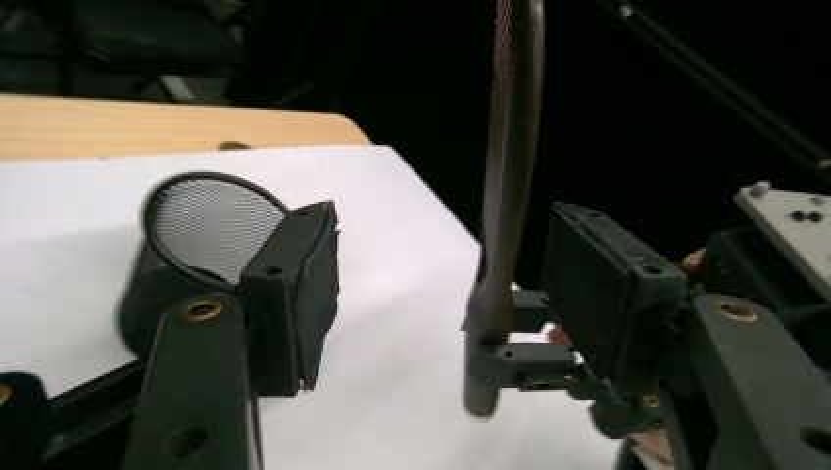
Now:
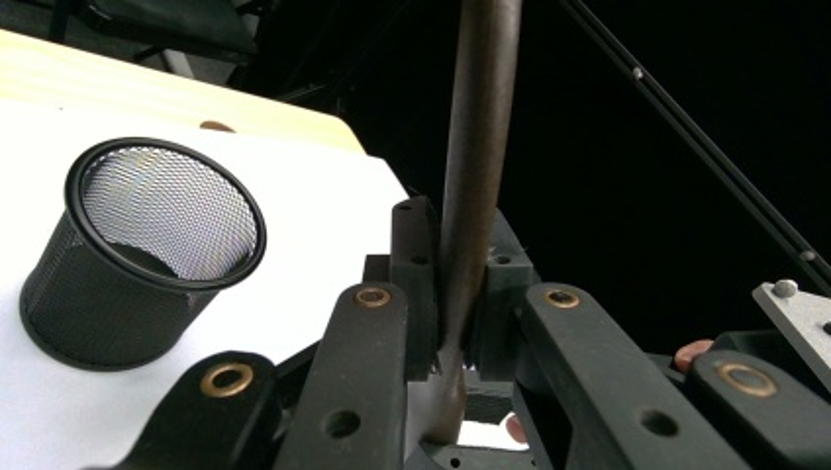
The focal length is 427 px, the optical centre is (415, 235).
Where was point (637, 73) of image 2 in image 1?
[625, 11]
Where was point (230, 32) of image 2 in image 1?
[219, 48]
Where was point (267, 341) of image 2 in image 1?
hidden
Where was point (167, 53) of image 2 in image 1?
[164, 80]
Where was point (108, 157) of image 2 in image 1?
[164, 195]
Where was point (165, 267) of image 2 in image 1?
[223, 278]
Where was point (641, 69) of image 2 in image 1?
[629, 7]
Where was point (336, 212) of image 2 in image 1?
[355, 204]
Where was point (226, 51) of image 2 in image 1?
[219, 67]
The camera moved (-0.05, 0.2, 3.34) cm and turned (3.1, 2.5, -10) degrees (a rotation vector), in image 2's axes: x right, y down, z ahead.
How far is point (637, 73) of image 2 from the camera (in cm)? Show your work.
In image 1: (625, 11)
Lens distortion: small
With the camera's turn undone = (625, 11) rotated by (-3.1, -2.5, 10) degrees = (630, 80)
Disparity in x = 630 - 637 = -7 px, too small to triangulate
Depth ≈ 96.5 cm
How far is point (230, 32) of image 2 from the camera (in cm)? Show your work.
In image 1: (219, 48)
Lens distortion: small
With the camera's turn undone = (219, 48) rotated by (-3.1, -2.5, 10) degrees = (235, 39)
Disparity in y = 39 - 32 = 7 px, too small to triangulate
Depth ≈ 97.5 cm
